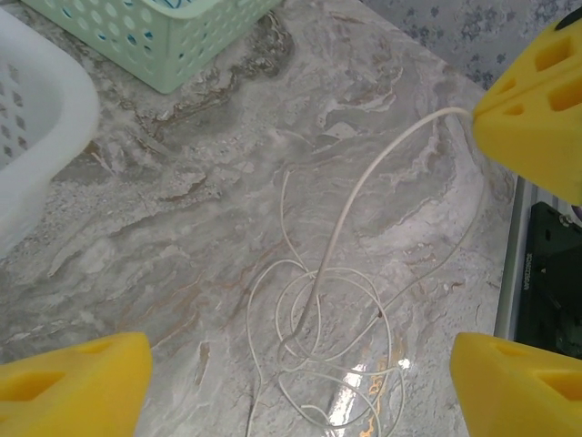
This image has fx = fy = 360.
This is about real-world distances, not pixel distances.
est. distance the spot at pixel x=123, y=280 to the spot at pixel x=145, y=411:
8 cm
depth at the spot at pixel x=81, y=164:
24 cm
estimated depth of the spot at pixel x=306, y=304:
25 cm
